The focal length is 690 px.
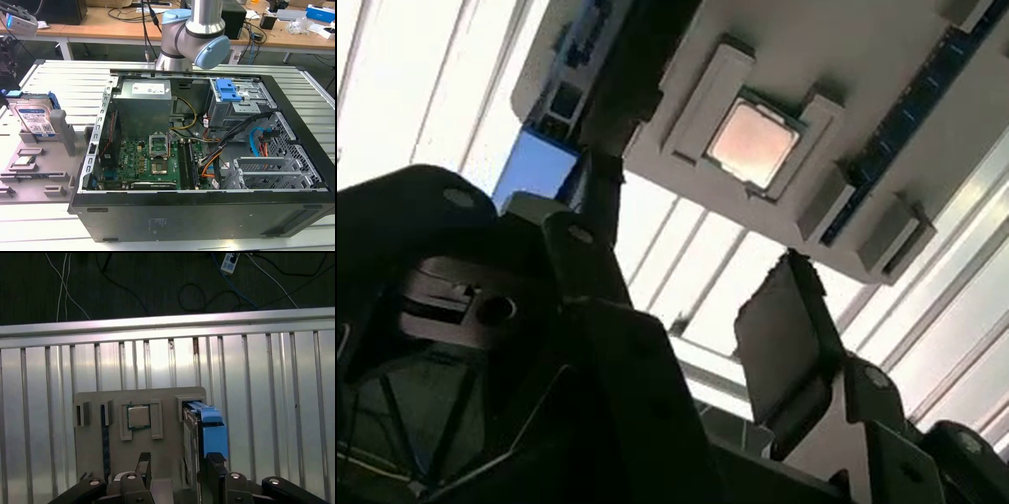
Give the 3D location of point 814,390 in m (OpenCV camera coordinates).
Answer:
(0.025, 0.025, 0.122)

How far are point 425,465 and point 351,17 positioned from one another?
143.5 cm

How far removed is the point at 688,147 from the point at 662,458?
0.251m

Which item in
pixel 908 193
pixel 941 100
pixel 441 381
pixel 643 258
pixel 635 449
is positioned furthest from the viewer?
pixel 441 381

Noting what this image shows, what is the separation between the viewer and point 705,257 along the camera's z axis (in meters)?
0.363

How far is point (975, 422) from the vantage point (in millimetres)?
418

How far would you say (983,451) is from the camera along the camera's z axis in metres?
0.114

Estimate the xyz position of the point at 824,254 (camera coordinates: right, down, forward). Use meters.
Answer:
(0.077, 0.001, 0.352)

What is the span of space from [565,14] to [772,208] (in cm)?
13.1

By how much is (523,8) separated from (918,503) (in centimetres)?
27.1

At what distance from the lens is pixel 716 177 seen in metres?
0.328

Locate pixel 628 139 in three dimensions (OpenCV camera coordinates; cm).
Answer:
(-1.1, -2.7, 16.5)

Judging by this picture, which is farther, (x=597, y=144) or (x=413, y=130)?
(x=413, y=130)

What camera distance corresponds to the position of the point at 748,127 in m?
0.310

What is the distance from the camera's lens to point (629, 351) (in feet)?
0.279

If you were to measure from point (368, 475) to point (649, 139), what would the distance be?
147.5 centimetres

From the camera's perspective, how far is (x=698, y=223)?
35.3 centimetres

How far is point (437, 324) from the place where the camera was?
0.324ft

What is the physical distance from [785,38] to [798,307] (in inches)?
7.62

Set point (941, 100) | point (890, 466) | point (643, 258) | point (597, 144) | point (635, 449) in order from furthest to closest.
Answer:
point (643, 258), point (941, 100), point (597, 144), point (890, 466), point (635, 449)

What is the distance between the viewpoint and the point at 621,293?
10.3cm

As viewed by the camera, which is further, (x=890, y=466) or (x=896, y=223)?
(x=896, y=223)

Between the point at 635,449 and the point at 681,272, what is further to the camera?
the point at 681,272
